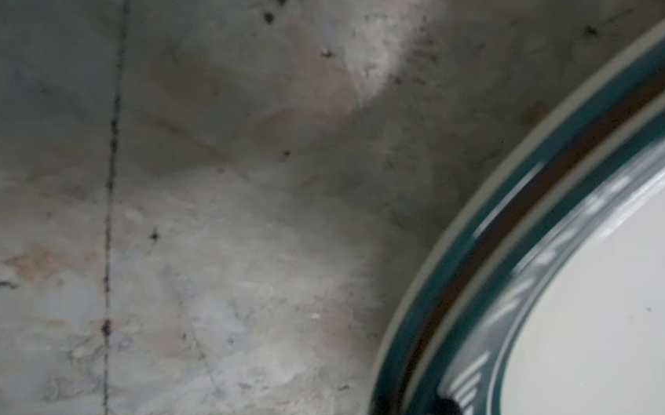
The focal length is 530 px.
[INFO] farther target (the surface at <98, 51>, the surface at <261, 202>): The surface at <261, 202>.
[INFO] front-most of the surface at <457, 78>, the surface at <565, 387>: The surface at <457, 78>.
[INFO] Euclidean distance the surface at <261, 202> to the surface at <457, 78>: 4.1 centimeters.
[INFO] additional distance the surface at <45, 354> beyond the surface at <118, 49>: 3.9 centimeters.
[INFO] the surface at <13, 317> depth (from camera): 11.2 centimeters.
